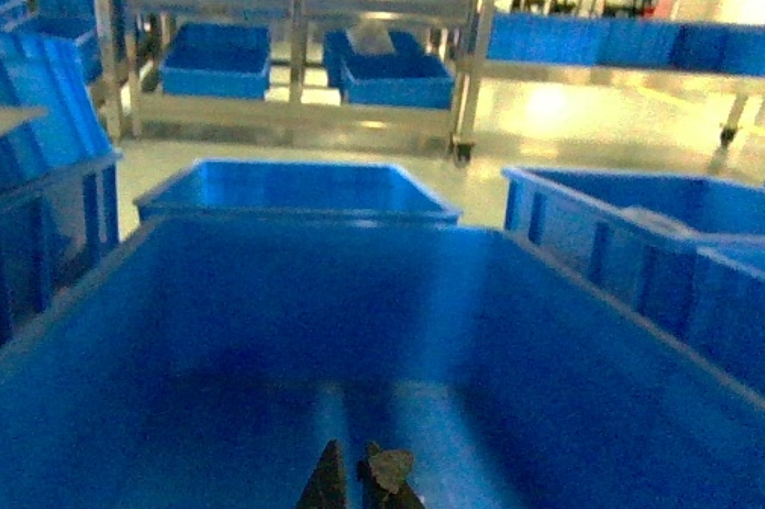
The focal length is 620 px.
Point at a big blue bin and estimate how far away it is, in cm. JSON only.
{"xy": [324, 191], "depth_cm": 96.5}
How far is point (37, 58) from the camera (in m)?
0.74
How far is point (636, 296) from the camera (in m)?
0.59
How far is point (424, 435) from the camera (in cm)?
51.3
